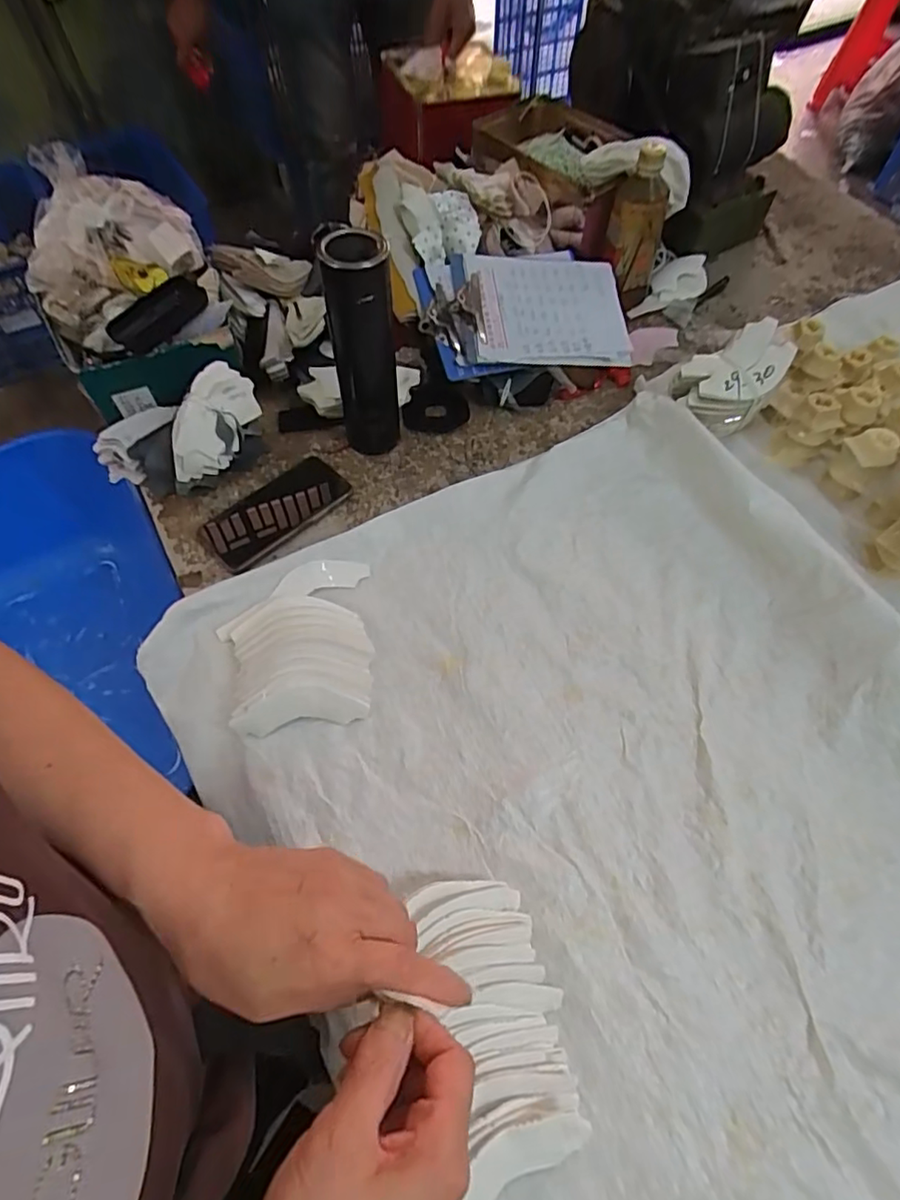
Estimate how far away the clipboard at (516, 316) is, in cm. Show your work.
Edge pixels: (423, 318), (621, 305)
Actual span: about 25.1 cm
Span in pixels = sqrt((621 - 423)^2 + (318 - 305)^2) = 198 px
Focal length: about 580 px
Depth = focal length * actual span / span in pixels = 580 * 25.1 / 198 = 73.5 cm
